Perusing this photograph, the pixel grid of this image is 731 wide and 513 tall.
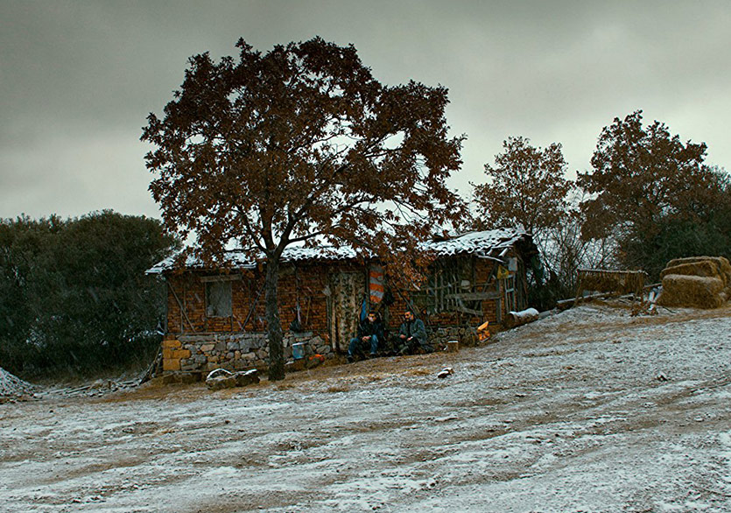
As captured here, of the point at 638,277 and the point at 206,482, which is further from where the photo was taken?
the point at 638,277

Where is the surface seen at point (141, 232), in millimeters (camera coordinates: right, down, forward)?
(-9614, -1033, 23953)

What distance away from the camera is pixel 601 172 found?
28750 millimetres

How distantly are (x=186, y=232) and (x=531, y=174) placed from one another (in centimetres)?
2001

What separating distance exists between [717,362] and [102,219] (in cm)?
2341

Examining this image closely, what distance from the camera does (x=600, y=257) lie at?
2539 cm

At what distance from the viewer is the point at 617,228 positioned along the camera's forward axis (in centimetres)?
2702

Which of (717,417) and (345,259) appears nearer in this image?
(717,417)

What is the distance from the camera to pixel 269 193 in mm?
11375

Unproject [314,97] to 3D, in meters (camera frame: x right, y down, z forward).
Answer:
(-1.09, -3.43, 12.04)

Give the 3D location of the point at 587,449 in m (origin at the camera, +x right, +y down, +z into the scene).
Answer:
(1.75, 1.52, 4.39)

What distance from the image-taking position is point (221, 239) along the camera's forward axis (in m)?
12.1

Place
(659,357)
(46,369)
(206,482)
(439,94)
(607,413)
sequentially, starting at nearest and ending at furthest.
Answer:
(206,482), (607,413), (659,357), (439,94), (46,369)

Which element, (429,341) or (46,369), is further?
(46,369)

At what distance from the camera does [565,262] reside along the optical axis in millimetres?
24109

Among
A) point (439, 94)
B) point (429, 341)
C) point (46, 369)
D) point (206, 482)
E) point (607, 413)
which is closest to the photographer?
point (206, 482)

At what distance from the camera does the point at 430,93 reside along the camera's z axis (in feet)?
40.7

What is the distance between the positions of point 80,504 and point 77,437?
122 inches

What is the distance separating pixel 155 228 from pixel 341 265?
11200 millimetres

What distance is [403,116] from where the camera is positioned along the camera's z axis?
1212 centimetres

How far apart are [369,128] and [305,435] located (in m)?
7.93

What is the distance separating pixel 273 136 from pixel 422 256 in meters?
4.25

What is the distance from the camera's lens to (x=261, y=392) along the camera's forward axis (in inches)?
371
